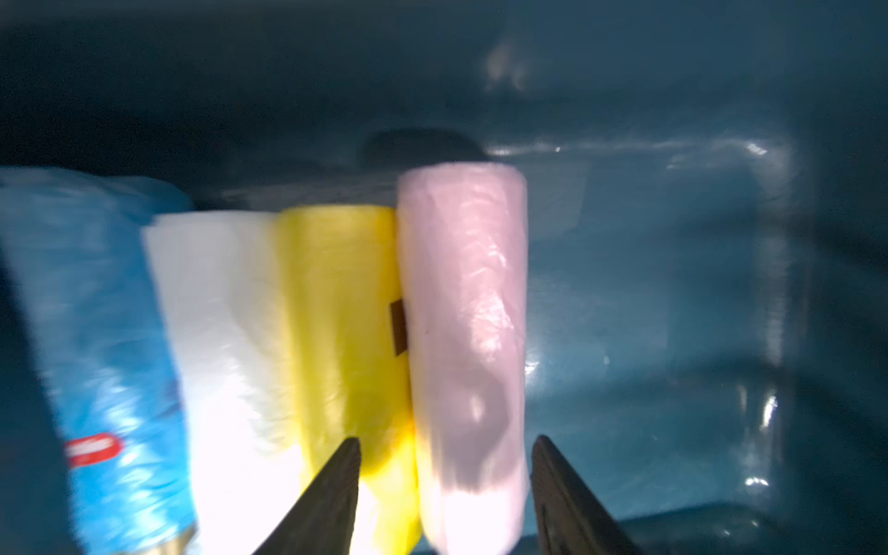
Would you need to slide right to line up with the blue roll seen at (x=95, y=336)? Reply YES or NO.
NO
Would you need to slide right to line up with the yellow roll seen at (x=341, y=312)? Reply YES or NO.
NO
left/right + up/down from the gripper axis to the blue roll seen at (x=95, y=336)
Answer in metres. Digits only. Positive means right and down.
-0.109, -0.029
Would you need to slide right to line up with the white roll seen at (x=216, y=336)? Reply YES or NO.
NO
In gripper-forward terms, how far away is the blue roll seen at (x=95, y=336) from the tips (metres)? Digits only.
0.016
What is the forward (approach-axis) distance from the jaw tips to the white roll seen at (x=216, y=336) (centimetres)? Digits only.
1.9
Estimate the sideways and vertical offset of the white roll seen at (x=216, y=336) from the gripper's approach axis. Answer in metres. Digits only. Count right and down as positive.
-0.073, -0.026
